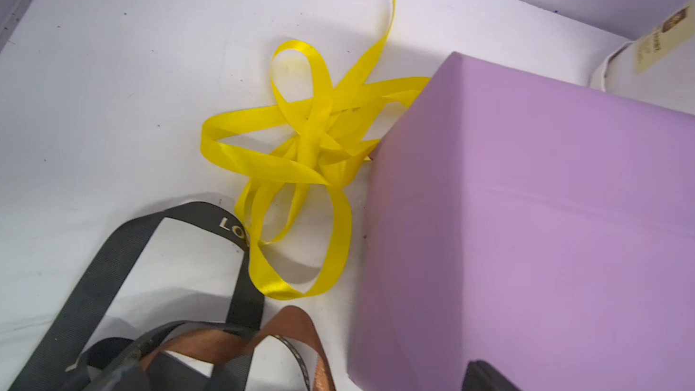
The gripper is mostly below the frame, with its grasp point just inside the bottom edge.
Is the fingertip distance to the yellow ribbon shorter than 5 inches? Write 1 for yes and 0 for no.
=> 0
